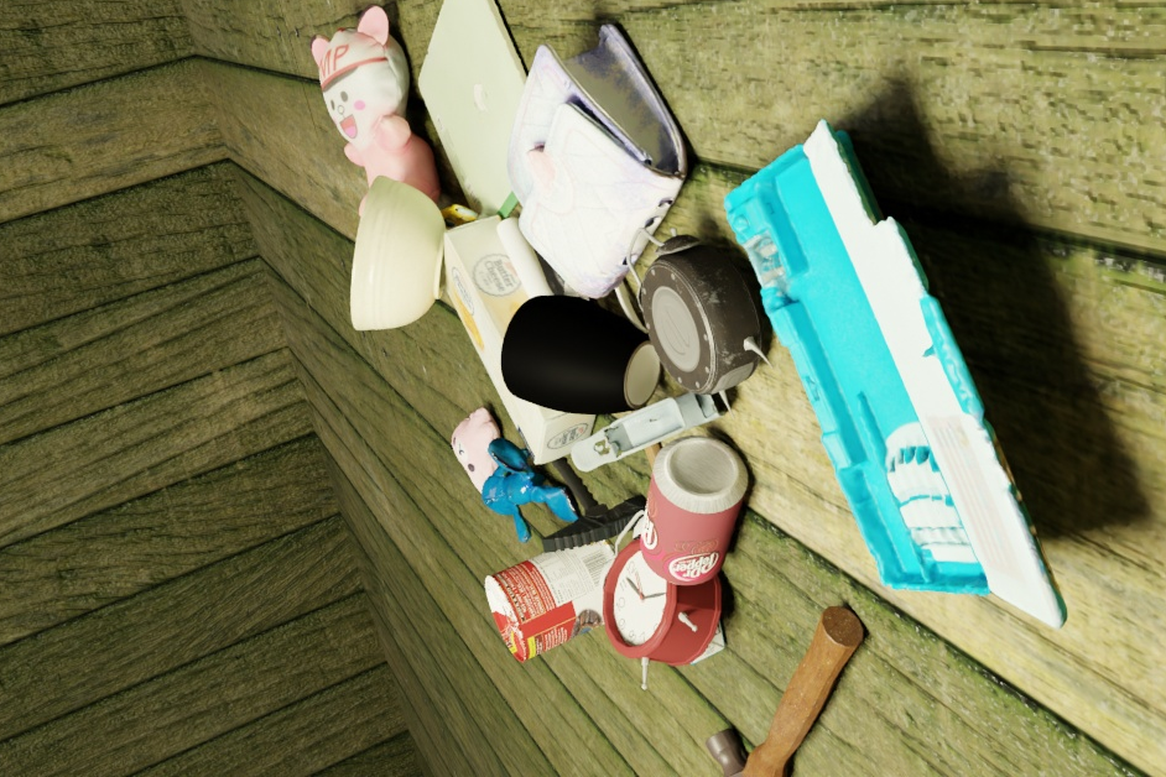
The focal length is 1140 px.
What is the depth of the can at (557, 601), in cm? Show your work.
Endpoints: (489, 608), (615, 555)
True size ≈ 13.2 cm
Apparent size = √((615 - 489)² + (608 - 555)²) = 137 px
Distance = focal length · true size / apparent size = 1140 · 13.2 / 137 = 109.8 cm
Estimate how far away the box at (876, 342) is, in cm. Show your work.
Endpoints: (822, 121), (1033, 618)
True size ≈ 25.1 cm
Apparent size = √((1033 - 822)² + (618 - 121)²) = 540 px
Distance = focal length · true size / apparent size = 1140 · 25.1 / 540 = 53.0 cm
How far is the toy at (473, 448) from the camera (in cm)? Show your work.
Endpoints: (460, 421), (493, 473)
True size ≈ 7.1 cm
Apparent size = √((493 - 460)² + (473 - 421)²) = 62 px
Distance = focal length · true size / apparent size = 1140 · 7.1 / 62 = 130.5 cm
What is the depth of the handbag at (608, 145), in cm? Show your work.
Endpoints: (601, 26), (601, 297)
True size ≈ 18.2 cm
Apparent size = 297 - 26 = 271 px
Distance = focal length · true size / apparent size = 1140 · 18.2 / 271 = 76.6 cm
